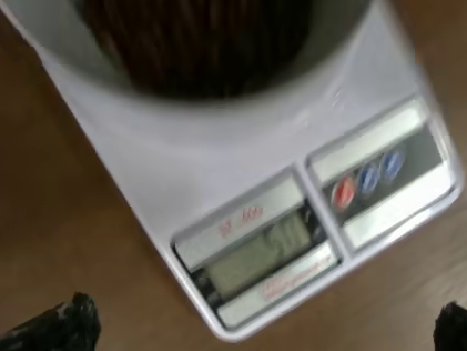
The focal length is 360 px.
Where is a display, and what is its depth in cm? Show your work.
Position in the image: (268, 249)
Edge pixels: (213, 285), (305, 225)
Span in the image = sqrt((305 - 213)^2 + (285 - 225)^2) = 110 px
Real span ≈ 5.3 cm
Distance = focal length * real span / span in the image = 360 * 5.3 / 110 = 17.3 cm
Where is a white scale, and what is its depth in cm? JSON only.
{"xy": [276, 182], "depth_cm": 17.1}
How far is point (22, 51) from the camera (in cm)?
17.3
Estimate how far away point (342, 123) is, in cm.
17.4
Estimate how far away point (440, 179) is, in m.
0.19
